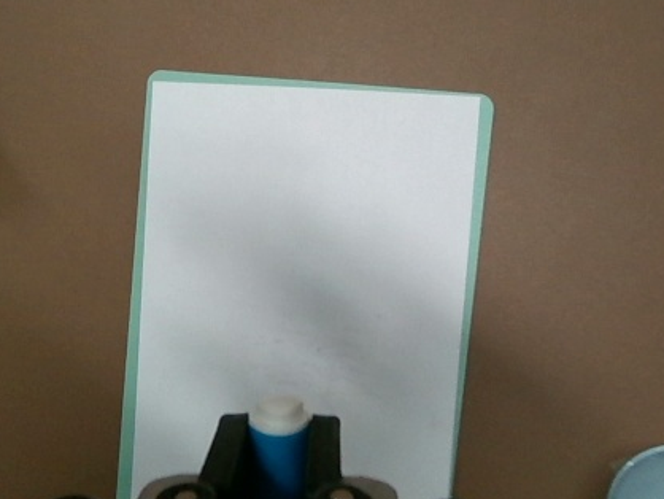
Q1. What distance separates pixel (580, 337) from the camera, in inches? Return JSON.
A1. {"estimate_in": 15.1}

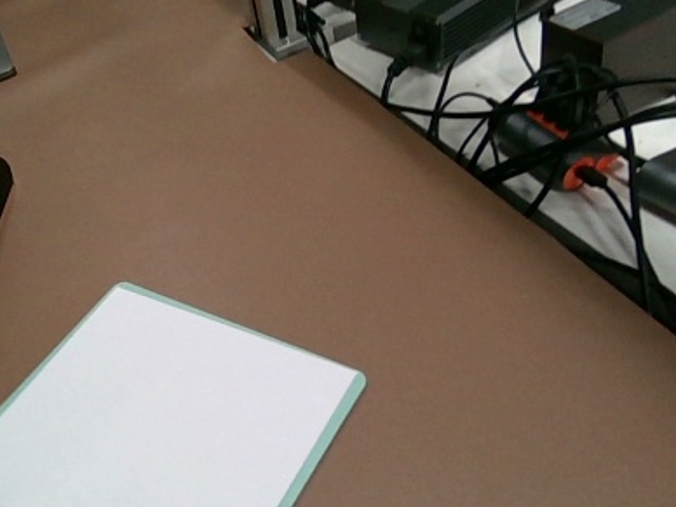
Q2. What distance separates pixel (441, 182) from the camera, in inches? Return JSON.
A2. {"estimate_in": 22.3}

